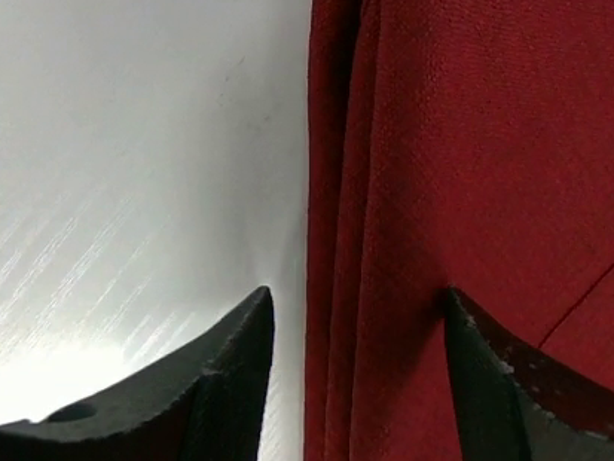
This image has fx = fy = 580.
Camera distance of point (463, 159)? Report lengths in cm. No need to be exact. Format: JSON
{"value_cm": 15}
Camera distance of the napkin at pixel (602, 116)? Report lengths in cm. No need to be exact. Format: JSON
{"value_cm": 16}
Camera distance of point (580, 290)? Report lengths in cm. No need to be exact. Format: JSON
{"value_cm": 18}
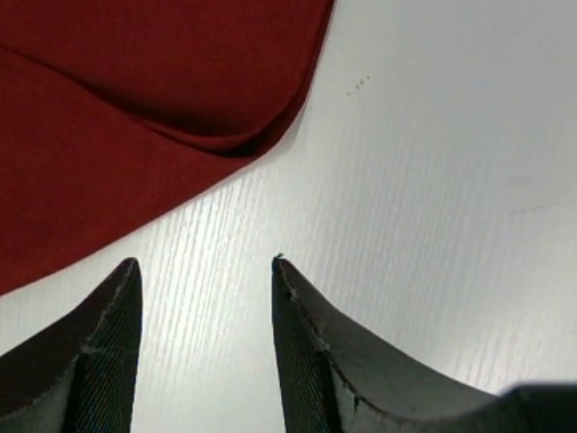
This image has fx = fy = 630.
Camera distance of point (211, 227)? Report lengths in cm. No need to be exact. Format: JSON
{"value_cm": 34}
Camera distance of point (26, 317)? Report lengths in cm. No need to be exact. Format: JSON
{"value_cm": 39}
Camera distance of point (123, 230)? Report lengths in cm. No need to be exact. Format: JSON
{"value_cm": 36}
